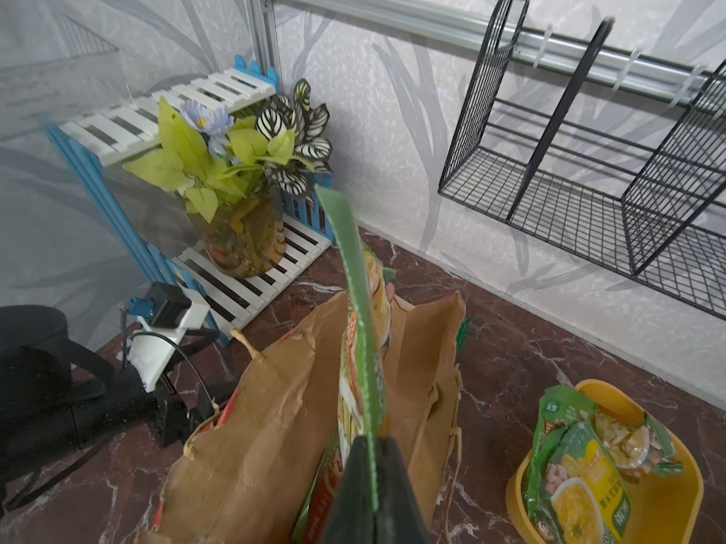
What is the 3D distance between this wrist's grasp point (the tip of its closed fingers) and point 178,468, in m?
0.180

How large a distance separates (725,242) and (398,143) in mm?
499

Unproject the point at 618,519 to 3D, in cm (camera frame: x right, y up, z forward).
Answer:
(32.4, -29.3, 37.5)

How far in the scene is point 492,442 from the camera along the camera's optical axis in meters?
0.447

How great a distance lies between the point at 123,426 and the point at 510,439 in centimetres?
48.1

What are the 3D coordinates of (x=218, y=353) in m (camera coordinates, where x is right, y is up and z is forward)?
(-0.238, -0.125, 0.512)

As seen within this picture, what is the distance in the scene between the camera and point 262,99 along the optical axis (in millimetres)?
511

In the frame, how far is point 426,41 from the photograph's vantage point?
45.8 centimetres

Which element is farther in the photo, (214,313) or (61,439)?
(214,313)

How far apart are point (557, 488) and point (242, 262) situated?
0.572m

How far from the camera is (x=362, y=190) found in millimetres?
698

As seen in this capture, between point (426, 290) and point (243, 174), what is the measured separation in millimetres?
382

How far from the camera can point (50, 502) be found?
1.262ft

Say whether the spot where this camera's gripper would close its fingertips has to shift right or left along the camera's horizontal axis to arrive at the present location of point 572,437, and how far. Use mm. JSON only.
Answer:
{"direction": "right", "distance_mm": 271}

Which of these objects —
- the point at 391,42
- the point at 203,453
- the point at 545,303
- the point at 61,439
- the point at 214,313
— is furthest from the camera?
the point at 545,303

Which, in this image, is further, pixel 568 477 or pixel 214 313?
pixel 214 313

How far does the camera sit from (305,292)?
1.960 ft

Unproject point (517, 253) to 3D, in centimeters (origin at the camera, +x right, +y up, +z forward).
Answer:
(29.8, 3.4, 58.0)

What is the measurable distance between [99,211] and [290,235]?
0.310 metres

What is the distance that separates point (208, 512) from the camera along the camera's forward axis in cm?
21.2

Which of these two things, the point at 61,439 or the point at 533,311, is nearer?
the point at 61,439

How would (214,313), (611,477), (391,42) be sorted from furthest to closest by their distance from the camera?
(214,313), (391,42), (611,477)

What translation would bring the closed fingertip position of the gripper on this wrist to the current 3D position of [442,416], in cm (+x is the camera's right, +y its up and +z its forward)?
(5.6, -5.0, 13.2)

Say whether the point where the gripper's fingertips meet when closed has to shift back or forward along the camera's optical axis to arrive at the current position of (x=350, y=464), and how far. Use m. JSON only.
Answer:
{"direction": "back", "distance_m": 0.017}

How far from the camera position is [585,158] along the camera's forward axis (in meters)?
0.430

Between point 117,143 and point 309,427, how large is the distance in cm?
38.4

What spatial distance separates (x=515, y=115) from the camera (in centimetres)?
43.6
